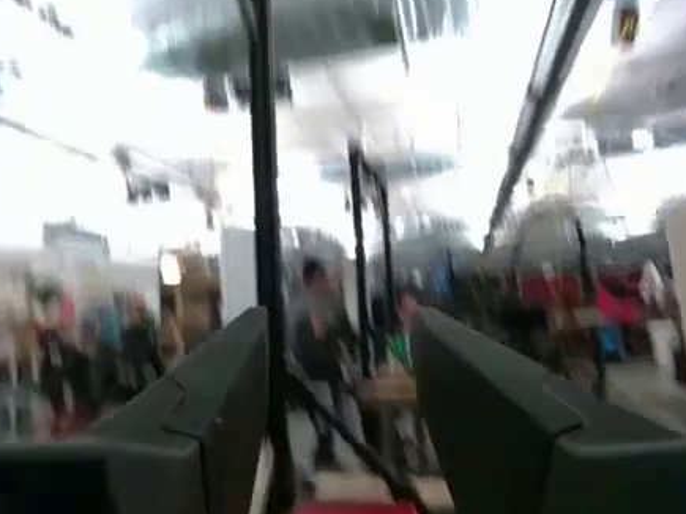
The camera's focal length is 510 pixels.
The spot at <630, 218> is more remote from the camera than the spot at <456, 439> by 14 ft.
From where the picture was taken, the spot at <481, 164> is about 14 ft away.
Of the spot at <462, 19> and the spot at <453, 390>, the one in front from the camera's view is the spot at <453, 390>.
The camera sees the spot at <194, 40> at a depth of 9 ft.
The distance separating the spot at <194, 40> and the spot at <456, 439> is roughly 10 ft.
